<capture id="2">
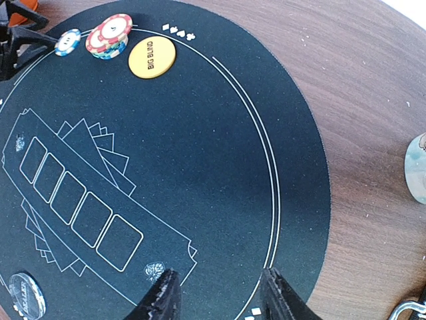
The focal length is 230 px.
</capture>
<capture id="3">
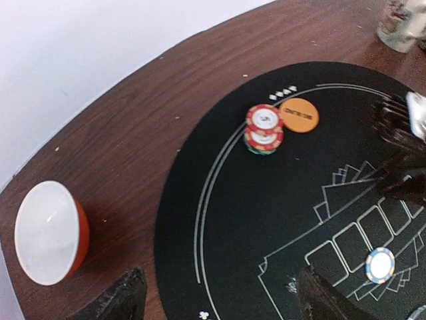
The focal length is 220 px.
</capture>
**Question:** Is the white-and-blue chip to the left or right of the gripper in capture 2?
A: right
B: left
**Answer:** B

